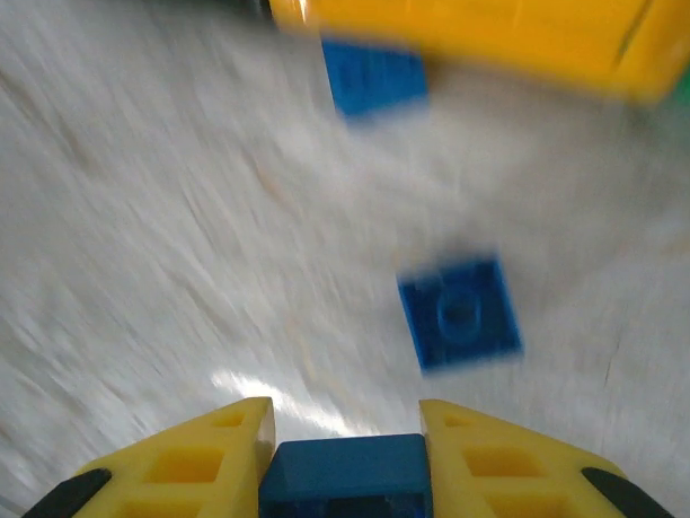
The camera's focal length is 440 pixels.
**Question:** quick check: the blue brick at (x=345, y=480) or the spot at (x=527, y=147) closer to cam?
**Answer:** the blue brick at (x=345, y=480)

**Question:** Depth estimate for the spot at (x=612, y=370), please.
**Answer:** about 14.6cm

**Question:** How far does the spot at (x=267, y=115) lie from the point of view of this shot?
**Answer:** about 17.6cm

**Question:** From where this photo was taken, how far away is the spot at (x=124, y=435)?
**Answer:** about 19.5cm

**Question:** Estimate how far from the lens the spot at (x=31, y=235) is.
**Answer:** about 20.7cm

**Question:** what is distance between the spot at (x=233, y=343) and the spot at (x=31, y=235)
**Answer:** about 11.7cm

